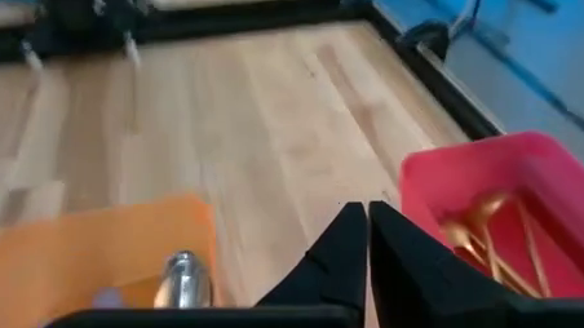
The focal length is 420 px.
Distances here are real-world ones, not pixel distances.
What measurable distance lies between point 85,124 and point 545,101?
2.060 metres

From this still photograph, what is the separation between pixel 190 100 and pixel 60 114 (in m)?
0.129

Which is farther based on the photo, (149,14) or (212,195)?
(149,14)

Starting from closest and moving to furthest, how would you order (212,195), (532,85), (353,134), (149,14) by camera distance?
(212,195), (353,134), (149,14), (532,85)

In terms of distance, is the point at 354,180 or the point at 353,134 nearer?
the point at 354,180

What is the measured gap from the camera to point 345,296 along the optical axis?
0.197 feet

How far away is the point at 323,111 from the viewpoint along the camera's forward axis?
17.14 inches

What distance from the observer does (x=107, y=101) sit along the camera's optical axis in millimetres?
455

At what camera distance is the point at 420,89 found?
0.461 m

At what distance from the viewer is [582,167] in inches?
10.82

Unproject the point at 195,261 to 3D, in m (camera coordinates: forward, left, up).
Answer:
(0.281, 0.062, -0.063)

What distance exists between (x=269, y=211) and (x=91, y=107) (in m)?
0.237

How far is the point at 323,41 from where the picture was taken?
0.545m

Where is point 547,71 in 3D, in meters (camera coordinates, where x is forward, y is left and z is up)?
(2.088, -1.351, 0.489)

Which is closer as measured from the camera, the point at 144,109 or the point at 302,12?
the point at 144,109

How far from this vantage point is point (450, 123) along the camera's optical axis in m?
0.417

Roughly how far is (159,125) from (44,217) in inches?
5.10

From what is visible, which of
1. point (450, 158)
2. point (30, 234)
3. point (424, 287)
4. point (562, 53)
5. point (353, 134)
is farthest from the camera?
point (562, 53)

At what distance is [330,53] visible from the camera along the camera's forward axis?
0.522m

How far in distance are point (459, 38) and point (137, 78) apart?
90.91 inches

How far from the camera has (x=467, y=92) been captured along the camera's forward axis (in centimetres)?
43.5

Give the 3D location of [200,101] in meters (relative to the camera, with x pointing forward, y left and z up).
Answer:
(0.453, 0.095, 0.067)

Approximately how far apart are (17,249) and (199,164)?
0.157 m
